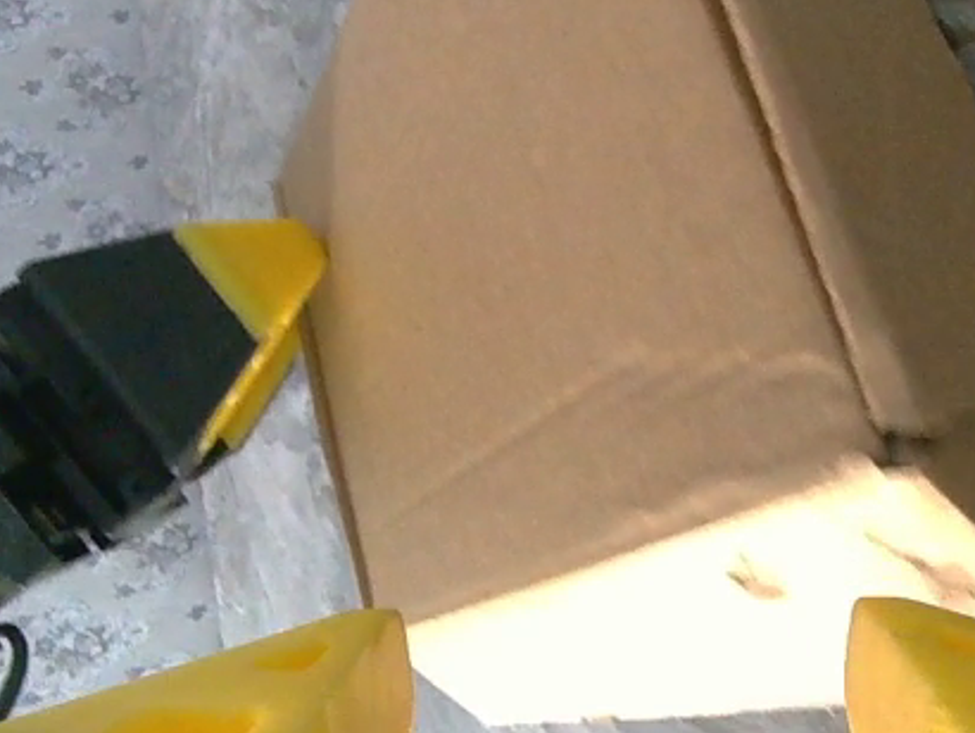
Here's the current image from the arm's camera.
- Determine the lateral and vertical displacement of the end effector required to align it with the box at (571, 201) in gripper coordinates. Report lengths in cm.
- Aligning the claw with the box at (571, 201) in the gripper's frame takes 0.8 cm to the left and 2.3 cm up.
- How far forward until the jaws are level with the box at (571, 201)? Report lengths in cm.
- The approach depth from the fingertips to the box at (571, 201) is about 6.8 cm.
